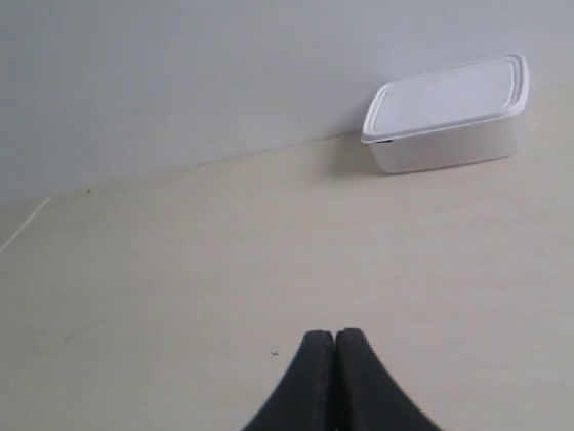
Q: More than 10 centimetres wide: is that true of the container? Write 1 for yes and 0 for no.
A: 1
